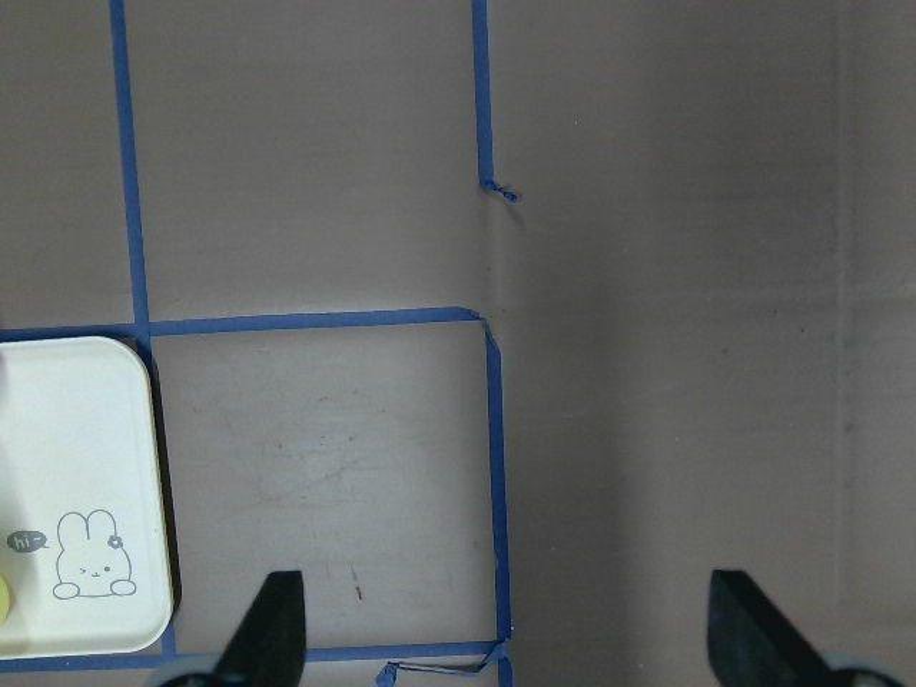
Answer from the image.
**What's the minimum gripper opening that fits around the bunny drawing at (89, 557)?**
4.8 cm

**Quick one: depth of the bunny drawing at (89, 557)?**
46.7 cm

